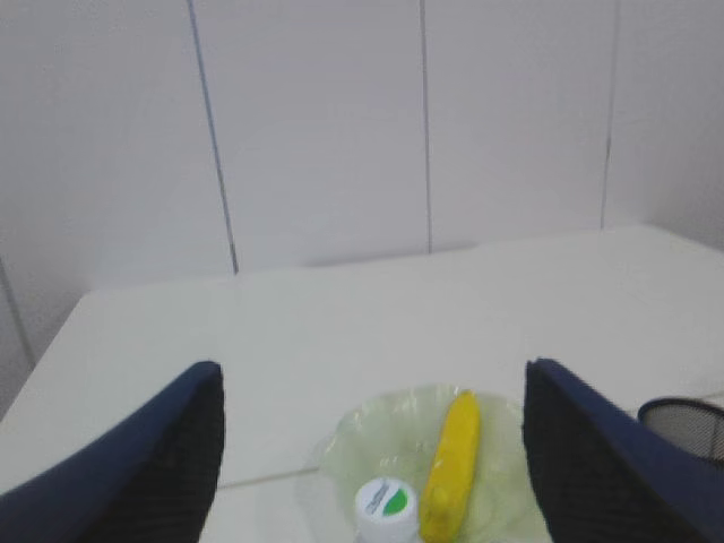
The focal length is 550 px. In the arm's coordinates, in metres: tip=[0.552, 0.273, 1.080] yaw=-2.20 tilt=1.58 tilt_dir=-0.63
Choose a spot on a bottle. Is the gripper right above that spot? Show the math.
Bottle: pixel (386, 503)
Where the gripper would land: below the picture
Error right in the picture ~ 0.009 m
Error up in the picture ~ 0.119 m
Picture right, in the arm's axes = (cos(yaw), sin(yaw)) = (cos(-2.20), sin(-2.20)) = (-0.589, -0.808)
Picture up, in the arm's axes = (-sin(yaw), cos(yaw)) = (0.808, -0.589)
Move = error right * picture right + error up * picture up = 0.009 * (-0.589, -0.808) + 0.119 * (0.808, -0.589) = (0.091, -0.077) m
Target = tip + move = (0.552, 0.273) + (0.091, -0.077) = (0.643, 0.196) m
Length of the move = sqrt(0.091**2 + (-0.077)**2) = 0.119 m
Lined up (within 0.02 m)? 0.119 >= 0.02, so no
